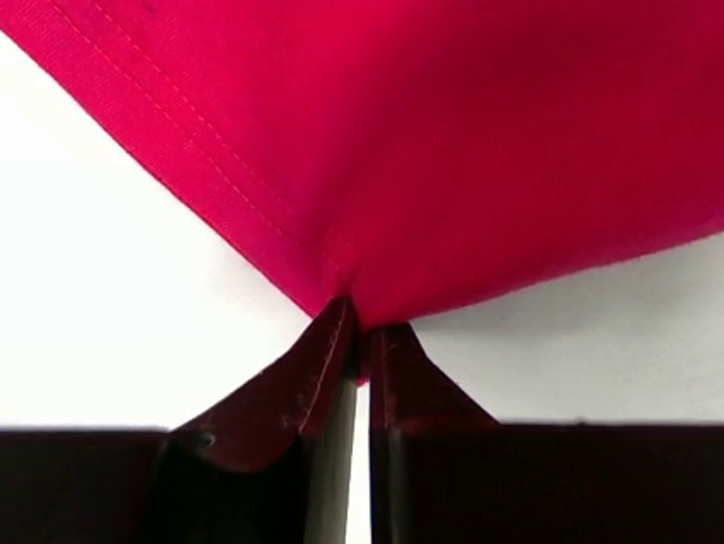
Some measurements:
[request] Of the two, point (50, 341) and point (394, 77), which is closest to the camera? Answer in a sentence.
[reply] Point (394, 77) sits closer.
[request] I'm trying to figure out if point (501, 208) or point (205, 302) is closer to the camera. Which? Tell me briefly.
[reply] Point (501, 208), it seems.
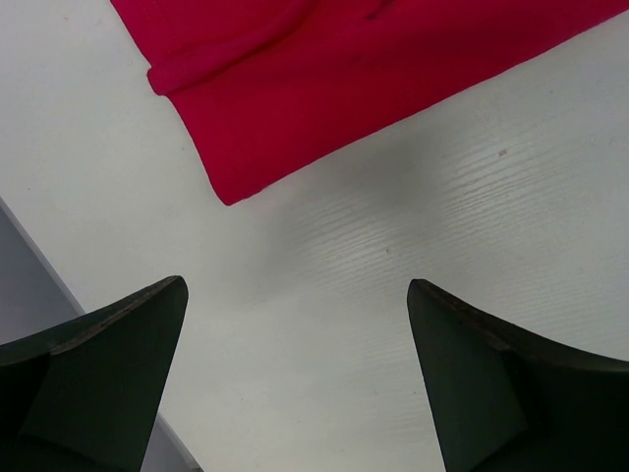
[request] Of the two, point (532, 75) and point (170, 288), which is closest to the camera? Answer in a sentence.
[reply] Point (170, 288) sits closer.
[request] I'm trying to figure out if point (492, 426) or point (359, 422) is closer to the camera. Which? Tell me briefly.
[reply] Point (492, 426), it seems.
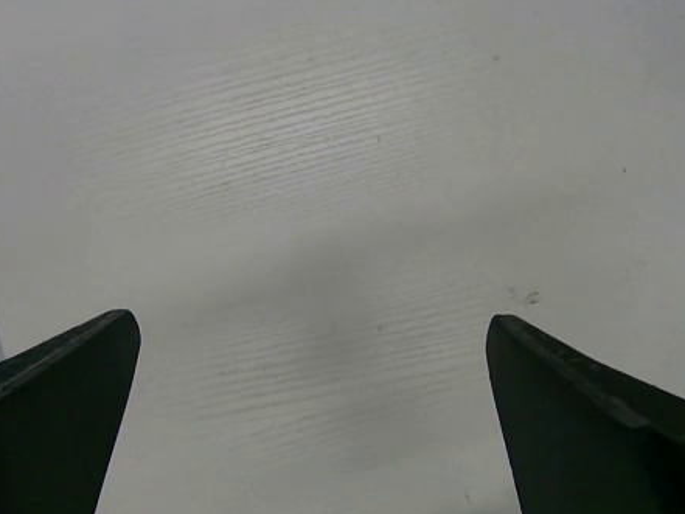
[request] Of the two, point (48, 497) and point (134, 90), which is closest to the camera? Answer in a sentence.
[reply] Point (48, 497) sits closer.
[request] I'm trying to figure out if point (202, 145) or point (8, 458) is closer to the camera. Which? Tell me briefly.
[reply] Point (8, 458), it seems.
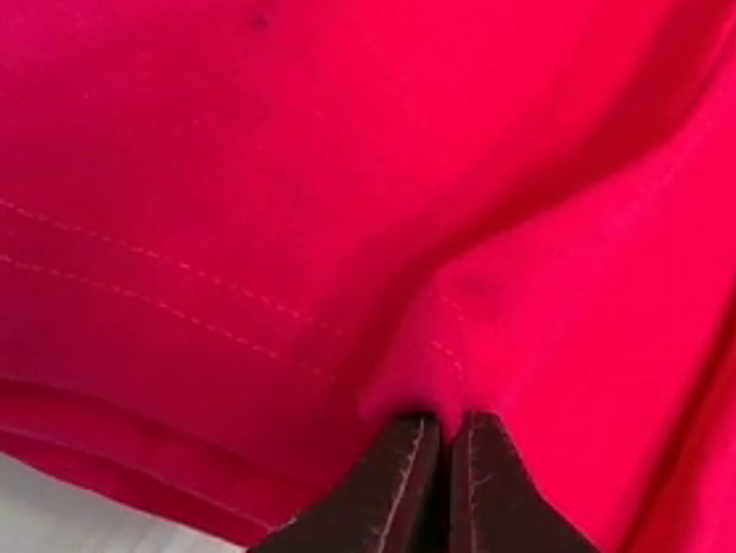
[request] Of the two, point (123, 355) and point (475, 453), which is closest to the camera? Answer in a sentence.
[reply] Point (475, 453) sits closer.
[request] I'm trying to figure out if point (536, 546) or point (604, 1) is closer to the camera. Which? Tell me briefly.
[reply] Point (536, 546), it seems.
